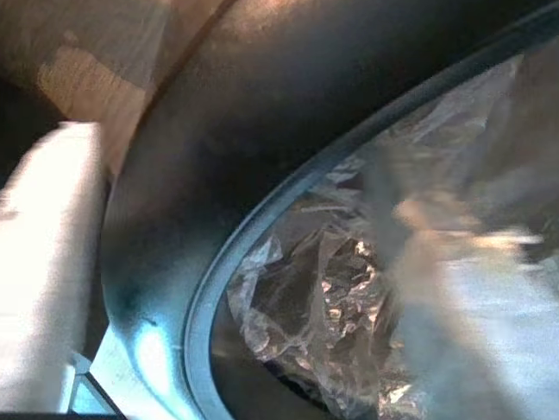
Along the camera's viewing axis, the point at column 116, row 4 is 15.6 inches out.
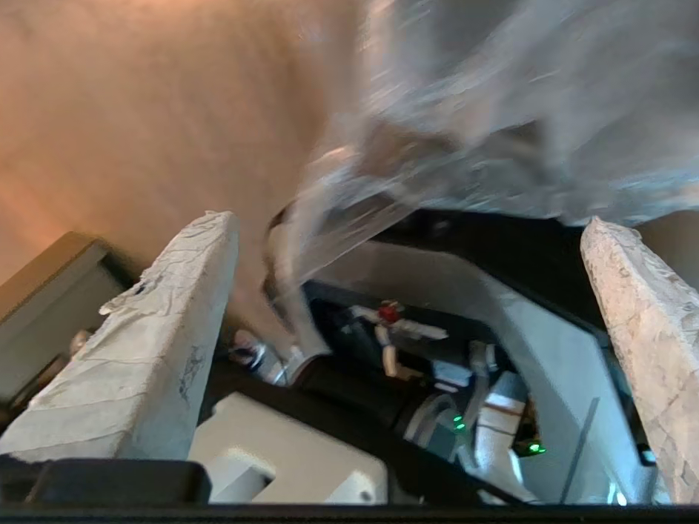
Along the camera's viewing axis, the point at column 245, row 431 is 17.6 inches out.
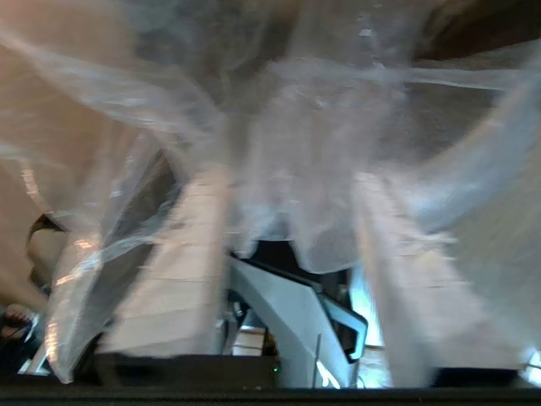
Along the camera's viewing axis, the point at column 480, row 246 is 27.3 inches out.
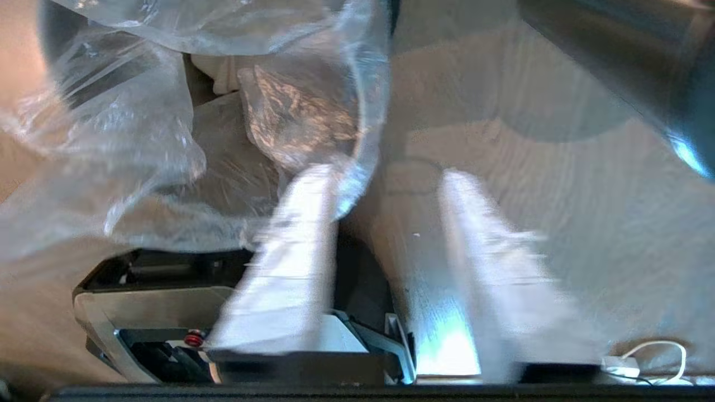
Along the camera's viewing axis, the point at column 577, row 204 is 24.7 inches out.
